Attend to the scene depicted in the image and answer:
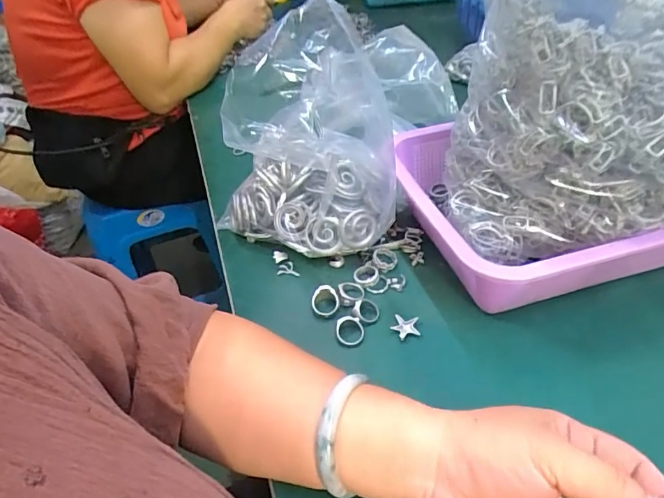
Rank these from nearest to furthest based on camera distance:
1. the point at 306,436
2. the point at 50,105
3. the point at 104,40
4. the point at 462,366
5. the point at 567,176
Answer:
the point at 306,436
the point at 567,176
the point at 462,366
the point at 104,40
the point at 50,105

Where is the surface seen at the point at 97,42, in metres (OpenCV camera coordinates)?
(-0.363, -0.320, 0.703)

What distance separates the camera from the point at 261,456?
27.0cm

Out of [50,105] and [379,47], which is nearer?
[379,47]

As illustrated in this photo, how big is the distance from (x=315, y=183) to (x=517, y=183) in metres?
0.184

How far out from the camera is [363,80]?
599 mm

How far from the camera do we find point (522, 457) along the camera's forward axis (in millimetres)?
206

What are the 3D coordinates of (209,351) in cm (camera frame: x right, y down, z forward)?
(-8.0, 6.7, 29.6)

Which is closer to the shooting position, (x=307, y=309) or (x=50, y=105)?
(x=307, y=309)

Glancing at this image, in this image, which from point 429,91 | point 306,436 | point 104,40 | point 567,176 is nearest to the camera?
point 306,436

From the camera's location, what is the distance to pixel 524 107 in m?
0.312

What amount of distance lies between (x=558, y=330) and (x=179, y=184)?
79.8cm

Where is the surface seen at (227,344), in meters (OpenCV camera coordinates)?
(-0.070, 0.064, 0.301)

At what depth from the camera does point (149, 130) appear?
85.7 cm

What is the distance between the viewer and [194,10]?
0.956m

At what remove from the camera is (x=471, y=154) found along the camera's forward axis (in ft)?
1.257

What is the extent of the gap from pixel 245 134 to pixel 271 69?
0.053 metres

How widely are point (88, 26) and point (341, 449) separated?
28.87 inches

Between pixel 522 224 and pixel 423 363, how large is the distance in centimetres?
13.3

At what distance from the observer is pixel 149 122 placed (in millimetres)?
832

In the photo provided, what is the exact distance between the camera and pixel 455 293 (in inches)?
15.85

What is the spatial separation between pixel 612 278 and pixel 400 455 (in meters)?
0.277
